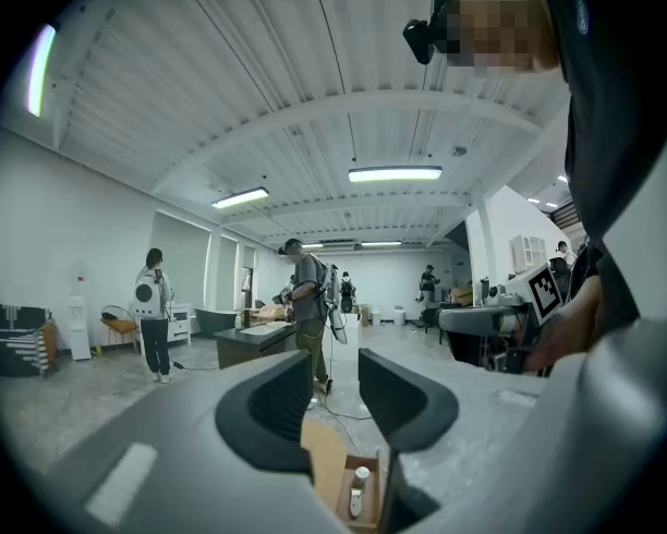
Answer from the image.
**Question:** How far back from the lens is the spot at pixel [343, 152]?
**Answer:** 74.6 in, roughly.

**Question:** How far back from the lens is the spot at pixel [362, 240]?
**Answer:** 193.6 in, roughly.

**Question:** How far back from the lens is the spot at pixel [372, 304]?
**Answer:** 202.4 in, roughly.

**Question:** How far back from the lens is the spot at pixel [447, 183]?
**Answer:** 91.2 in, roughly.

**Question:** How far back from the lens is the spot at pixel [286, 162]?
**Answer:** 81.5 in, roughly.

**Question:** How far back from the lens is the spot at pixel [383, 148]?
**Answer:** 70.5 in, roughly.

